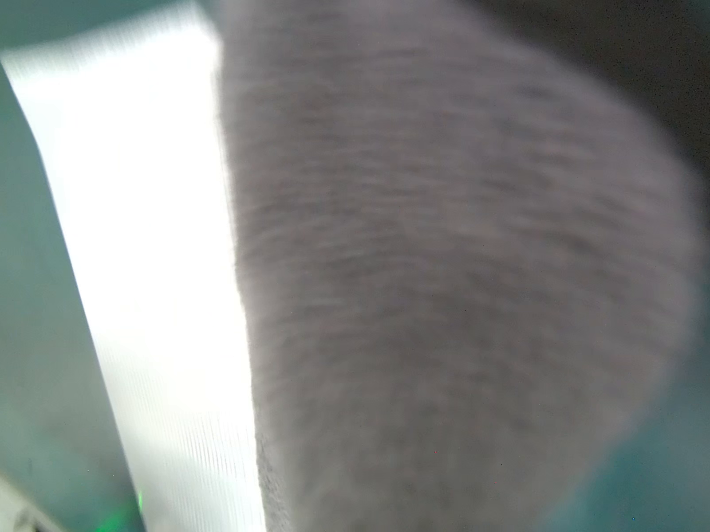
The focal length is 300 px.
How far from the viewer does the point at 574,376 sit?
0.330ft

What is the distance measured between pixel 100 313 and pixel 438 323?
0.180m

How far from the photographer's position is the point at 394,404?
0.341ft

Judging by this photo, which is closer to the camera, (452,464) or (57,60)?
(452,464)

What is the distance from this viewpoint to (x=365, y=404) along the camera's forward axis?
10.4 cm

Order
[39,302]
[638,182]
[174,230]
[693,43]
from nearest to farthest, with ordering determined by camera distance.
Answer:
[693,43] < [638,182] < [174,230] < [39,302]

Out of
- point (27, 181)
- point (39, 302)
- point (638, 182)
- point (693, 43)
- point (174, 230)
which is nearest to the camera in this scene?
point (693, 43)

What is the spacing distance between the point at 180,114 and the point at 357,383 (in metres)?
0.111

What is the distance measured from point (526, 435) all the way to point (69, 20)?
0.740 feet

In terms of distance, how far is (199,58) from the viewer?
0.324 feet

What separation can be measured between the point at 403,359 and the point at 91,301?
17.5 centimetres

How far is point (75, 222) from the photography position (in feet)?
0.490

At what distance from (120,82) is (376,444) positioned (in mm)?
159

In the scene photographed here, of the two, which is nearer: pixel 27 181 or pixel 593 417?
pixel 593 417

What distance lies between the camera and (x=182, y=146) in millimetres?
110

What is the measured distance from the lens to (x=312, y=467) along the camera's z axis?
10.5cm

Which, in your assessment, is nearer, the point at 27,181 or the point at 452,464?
the point at 452,464

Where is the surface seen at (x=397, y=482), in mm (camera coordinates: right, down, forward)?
(14, 67, 99)

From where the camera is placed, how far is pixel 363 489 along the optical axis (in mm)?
101

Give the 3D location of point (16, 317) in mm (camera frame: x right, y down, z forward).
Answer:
(-246, 35, 209)

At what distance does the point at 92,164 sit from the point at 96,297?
0.069 metres

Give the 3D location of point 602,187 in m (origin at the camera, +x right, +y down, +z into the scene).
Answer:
(0.075, -0.022, 0.093)

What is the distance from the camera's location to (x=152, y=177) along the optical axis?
0.392ft
